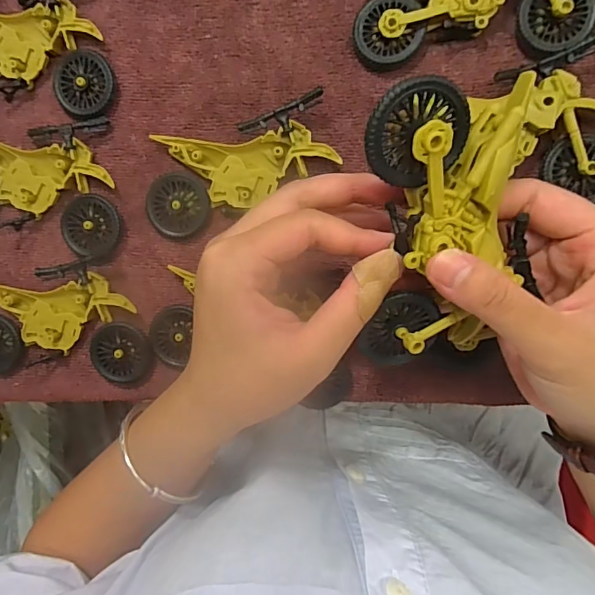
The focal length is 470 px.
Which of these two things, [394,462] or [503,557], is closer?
[503,557]

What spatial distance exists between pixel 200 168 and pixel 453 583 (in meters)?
0.234

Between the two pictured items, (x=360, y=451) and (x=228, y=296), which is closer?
(x=228, y=296)

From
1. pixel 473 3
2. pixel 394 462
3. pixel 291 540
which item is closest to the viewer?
pixel 291 540

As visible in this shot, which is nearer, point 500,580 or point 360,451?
point 500,580

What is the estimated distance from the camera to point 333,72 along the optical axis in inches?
10.56

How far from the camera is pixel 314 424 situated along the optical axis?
1.048 ft

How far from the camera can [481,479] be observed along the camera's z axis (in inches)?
11.68

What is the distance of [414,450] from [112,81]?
294mm

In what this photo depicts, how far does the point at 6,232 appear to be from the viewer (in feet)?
0.901

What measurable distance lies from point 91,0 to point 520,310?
282mm

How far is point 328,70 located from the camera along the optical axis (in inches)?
10.55

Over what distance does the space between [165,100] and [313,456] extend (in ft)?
0.753

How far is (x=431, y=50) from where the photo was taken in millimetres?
268

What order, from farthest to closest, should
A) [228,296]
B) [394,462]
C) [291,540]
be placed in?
[394,462] > [291,540] > [228,296]

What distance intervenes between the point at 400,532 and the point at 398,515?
16mm

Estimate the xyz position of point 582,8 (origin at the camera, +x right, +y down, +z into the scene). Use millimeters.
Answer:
(144, -148, 257)

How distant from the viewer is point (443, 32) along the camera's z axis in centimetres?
26.7

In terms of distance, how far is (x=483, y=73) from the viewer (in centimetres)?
27.0

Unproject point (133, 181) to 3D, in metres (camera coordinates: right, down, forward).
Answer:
(-0.101, -0.071, 0.275)

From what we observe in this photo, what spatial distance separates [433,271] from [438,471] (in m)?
0.164

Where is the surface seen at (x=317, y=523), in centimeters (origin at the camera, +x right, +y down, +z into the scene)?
(0.7, 10.3, 22.2)

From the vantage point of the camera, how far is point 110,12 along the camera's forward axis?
0.860 ft
